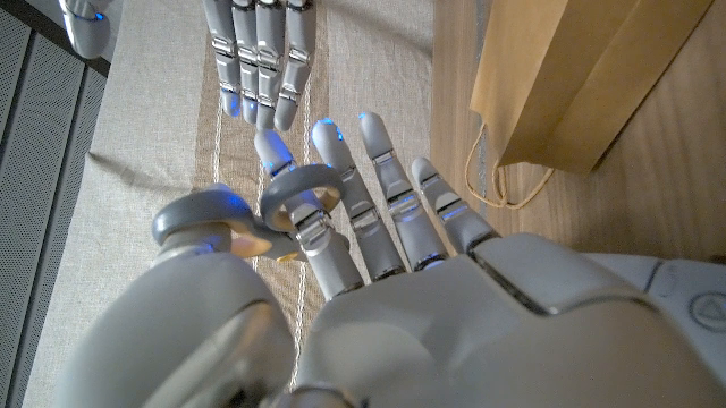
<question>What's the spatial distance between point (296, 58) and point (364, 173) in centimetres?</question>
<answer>40.9 centimeters.</answer>
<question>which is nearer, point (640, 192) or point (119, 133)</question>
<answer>Point (640, 192).</answer>
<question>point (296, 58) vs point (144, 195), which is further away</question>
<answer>Point (144, 195).</answer>
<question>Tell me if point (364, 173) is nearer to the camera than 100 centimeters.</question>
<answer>Yes.</answer>
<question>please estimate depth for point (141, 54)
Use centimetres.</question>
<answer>64.8 centimeters.</answer>
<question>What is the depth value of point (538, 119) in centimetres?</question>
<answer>15.0 centimeters.</answer>
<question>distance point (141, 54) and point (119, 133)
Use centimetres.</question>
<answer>19.8 centimeters.</answer>
